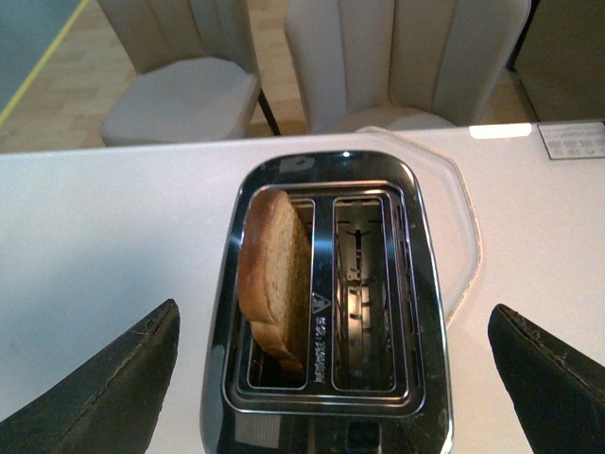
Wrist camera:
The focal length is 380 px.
Operator: Depth estimate for the small card @ column 572, row 139, please. (Unit: m)
Robot: Around 0.540 m.
Operator: Which has the lower depth value, the toaster @ column 326, row 303 or the point at column 352, row 121?
Robot: The nearer one is the toaster @ column 326, row 303.
Operator: Okay, the point at column 256, row 335 versus the point at column 21, row 233: which one's closer to the camera?
Robot: The point at column 256, row 335 is the nearer one.
Operator: Where along the depth axis is the bread @ column 275, row 274, counting from the camera? (Unit: m)
Robot: Roughly 0.247 m.
Operator: What's the camera's distance to the point at column 558, row 327? (Unit: m)
Robot: 0.409 m, roughly.
Operator: Which has more distance from the camera: the point at column 267, row 421 or the point at column 217, row 107?
Robot: The point at column 217, row 107 is the more distant one.
